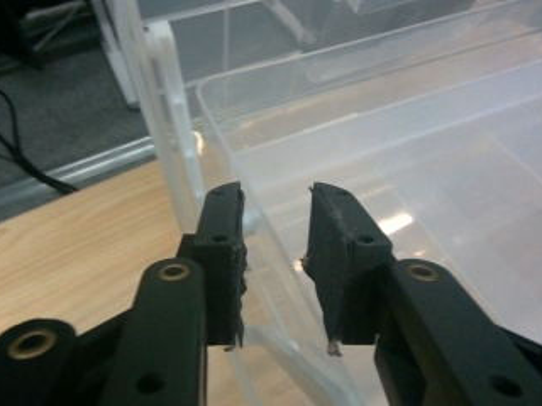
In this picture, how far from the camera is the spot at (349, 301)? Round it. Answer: approximately 8 cm
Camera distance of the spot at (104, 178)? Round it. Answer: approximately 110 cm
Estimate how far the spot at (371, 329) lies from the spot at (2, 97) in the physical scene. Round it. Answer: approximately 165 cm
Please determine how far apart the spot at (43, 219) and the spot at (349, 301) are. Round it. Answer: approximately 34 cm
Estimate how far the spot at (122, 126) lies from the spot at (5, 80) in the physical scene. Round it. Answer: approximately 58 cm
